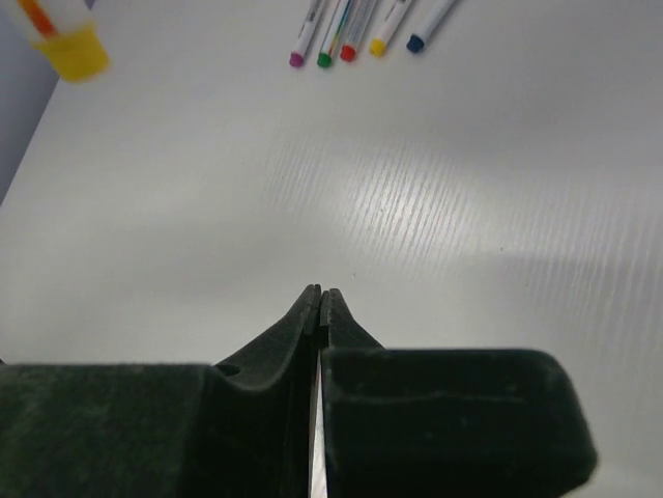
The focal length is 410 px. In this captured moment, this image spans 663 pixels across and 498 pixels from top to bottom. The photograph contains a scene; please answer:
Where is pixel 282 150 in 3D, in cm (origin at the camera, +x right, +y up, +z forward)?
(-4.3, 7.2, 30.7)

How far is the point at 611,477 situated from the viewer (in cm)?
16.1

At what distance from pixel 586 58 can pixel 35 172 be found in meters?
0.612

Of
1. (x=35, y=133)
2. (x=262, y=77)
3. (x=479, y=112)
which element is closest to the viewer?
(x=479, y=112)

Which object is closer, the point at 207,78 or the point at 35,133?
the point at 207,78

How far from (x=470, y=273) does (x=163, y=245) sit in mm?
257

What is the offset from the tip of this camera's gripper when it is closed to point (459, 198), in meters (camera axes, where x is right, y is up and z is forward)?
(0.070, 0.043, 0.077)

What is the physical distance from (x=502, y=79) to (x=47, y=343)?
17.95 inches

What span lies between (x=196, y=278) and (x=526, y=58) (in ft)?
0.879

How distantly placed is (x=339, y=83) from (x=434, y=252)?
0.152 meters

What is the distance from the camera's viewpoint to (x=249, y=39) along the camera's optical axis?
371 mm

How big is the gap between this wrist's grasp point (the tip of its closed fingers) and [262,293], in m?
0.137

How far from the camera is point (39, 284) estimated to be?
436mm

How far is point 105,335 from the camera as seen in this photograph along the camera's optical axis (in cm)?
35.1

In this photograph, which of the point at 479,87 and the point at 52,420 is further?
the point at 479,87

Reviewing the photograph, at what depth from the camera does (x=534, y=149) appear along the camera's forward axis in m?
0.214

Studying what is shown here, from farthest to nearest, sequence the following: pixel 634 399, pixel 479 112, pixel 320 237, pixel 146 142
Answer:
1. pixel 146 142
2. pixel 320 237
3. pixel 479 112
4. pixel 634 399

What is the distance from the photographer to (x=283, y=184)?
29.7 centimetres

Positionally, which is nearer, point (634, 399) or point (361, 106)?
point (634, 399)

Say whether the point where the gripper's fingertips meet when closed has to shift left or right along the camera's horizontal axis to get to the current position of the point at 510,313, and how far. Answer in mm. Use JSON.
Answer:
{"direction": "right", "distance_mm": 86}

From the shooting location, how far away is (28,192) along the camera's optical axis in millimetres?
519

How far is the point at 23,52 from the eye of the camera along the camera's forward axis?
580 mm

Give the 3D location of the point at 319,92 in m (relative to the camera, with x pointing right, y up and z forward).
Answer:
(-0.015, 0.115, 0.306)

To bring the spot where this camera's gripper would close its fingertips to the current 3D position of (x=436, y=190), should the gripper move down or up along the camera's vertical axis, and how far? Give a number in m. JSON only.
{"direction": "up", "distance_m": 0.049}

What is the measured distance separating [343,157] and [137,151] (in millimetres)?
252

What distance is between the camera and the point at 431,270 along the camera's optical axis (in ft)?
0.730

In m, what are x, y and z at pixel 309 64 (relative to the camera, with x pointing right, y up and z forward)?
(-0.024, 0.143, 0.320)
